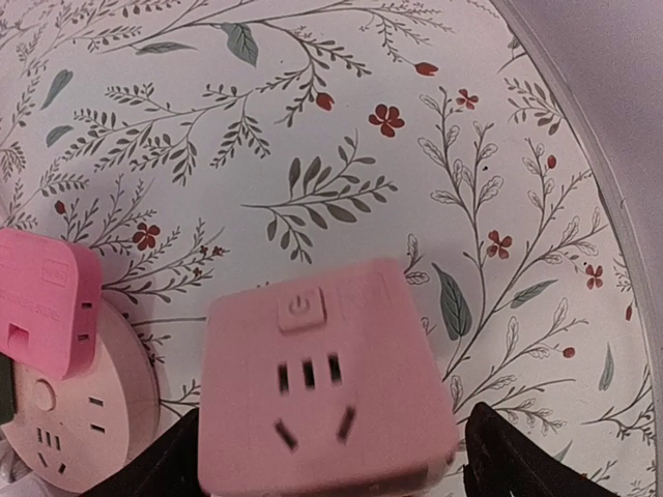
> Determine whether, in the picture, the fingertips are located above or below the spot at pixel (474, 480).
Above
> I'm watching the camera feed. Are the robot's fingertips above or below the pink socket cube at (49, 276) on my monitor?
Below
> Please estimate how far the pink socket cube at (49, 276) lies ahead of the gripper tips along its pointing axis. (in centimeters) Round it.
3
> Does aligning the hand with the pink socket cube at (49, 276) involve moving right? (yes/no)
No
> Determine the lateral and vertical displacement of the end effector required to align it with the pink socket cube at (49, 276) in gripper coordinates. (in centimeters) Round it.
left 11 and up 3
